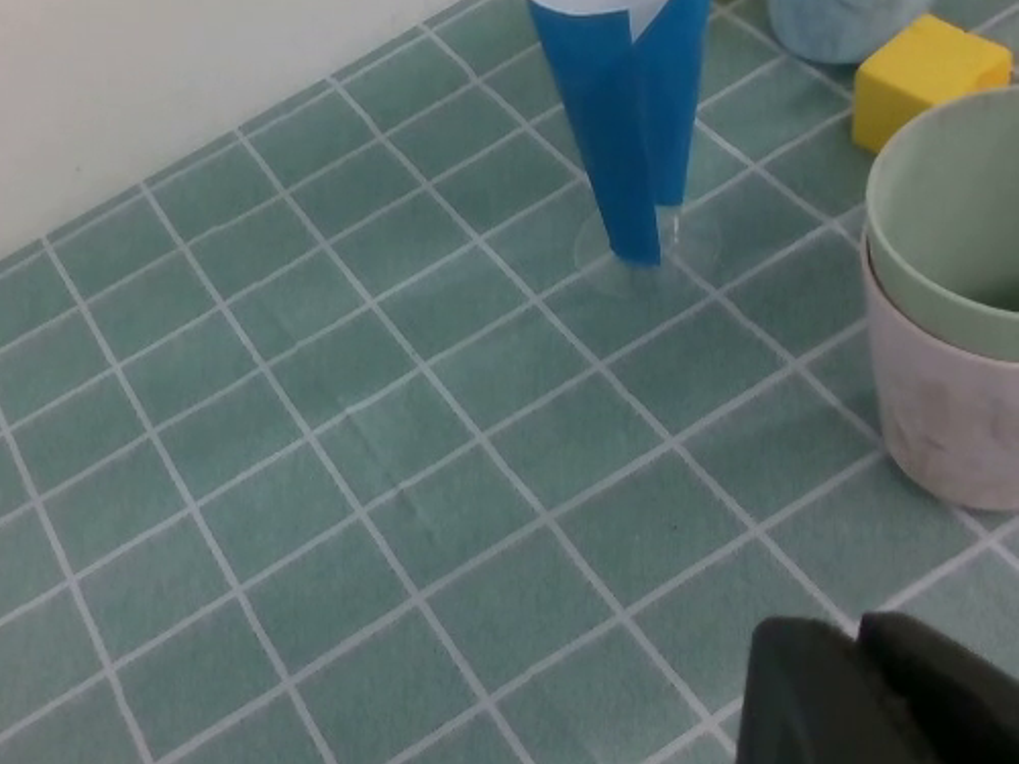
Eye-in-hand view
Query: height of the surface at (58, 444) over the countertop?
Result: 0.0cm.
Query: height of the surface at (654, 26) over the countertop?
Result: 11.6cm.
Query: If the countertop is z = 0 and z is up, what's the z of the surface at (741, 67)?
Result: 0.0cm.
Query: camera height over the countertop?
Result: 34.2cm.
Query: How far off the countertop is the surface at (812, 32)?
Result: 1.7cm.
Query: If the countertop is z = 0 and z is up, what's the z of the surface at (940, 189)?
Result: 8.0cm.
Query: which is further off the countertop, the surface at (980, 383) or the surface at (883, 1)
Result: The surface at (980, 383).
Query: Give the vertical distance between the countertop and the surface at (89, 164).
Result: 1.9cm.
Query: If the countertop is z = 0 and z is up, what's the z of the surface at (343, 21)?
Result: 1.9cm.
